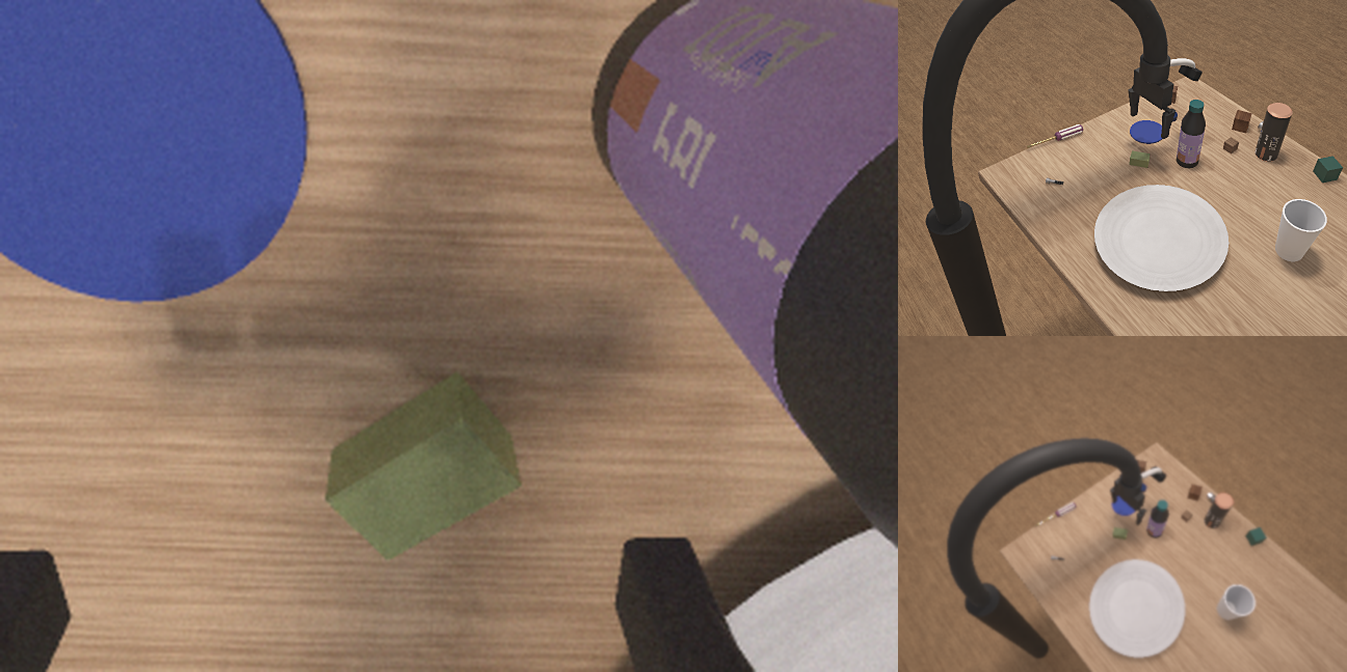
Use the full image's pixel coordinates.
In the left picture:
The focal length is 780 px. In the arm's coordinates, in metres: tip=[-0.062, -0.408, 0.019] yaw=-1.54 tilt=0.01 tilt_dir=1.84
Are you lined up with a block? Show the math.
Block: at (423, 468)
Going straight down, the gripper lands at: (364, 327)
Offset right in the image ≈ 0.014 m
Offset up in the image ≈ -0.027 m
Image right, in the arm's axes = (cos(yaw), sin(yaw)) = (cos(-1.54), sin(-1.54)) = (0.031, -1.000)
Image up, in the arm's axes = (-sin(yaw), cos(yaw)) = (1.000, 0.031)
Move = offset right × image right + offset up × image up = 0.014 × (0.031, -1.000) + (-0.027) × (1.000, 0.031) = (-0.027, -0.015) m
Target = tip + move = (-0.062, -0.408) + (-0.027, -0.015) = (-0.089, -0.423) m
Distance to move = √((-0.027)² + (-0.015)²) = 0.031 m
Lined up (within 0.02 m)? 0.031 ≥ 0.02, so no
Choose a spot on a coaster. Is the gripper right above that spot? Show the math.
Coaster: at (107, 103)
Going straight down, the gripper lands at: (364, 327)
Offset right in the image ≈ -0.052 m
Offset up in the image ≈ 0.058 m
Image right, in the arm's axes = (cos(yaw), sin(yaw)) = (cos(-1.54), sin(-1.54)) = (0.031, -1.000)
Image up, in the arm's axes = (-sin(yaw), cos(yaw)) = (1.000, 0.031)
Move = offset right × image right + offset up × image up = -0.052 × (0.031, -1.000) + 0.058 × (1.000, 0.031) = (0.056, 0.054) m
Target = tip + move = (-0.062, -0.408) + (0.056, 0.054) = (-0.006, -0.354) m
Distance to move = √(0.056² + 0.054²) = 0.078 m
Lined up (within 0.02 m)? 0.078 ≥ 0.02, so no
